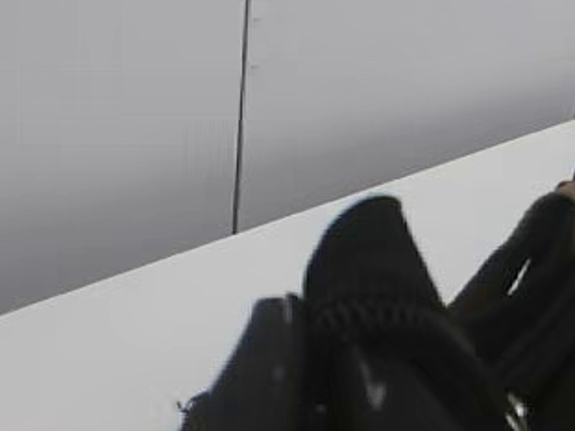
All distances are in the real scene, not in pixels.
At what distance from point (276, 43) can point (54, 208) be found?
0.660 ft

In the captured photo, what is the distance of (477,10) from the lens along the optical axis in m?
0.802

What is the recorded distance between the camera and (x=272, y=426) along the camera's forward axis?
0.088 meters

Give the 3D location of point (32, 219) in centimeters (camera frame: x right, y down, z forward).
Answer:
(-17.0, 0.2, 61.4)

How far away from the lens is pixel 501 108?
0.892 metres

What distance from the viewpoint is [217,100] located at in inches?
26.11

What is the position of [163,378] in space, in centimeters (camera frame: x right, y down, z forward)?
(-6.4, 8.4, 48.7)

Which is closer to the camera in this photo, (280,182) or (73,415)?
(73,415)

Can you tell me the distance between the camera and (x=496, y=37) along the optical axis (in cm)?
83.7

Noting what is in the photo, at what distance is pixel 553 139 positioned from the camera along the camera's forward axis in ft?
2.609

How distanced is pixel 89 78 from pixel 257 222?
0.701 feet

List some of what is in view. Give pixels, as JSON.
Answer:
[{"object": "slider", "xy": [518, 426]}]

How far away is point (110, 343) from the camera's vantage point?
509mm

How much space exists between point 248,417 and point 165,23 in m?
0.543

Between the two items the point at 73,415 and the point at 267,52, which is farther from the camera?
the point at 267,52

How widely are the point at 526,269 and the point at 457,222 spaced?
0.349 meters

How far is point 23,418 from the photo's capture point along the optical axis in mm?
455

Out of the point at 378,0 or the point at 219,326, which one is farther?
the point at 378,0
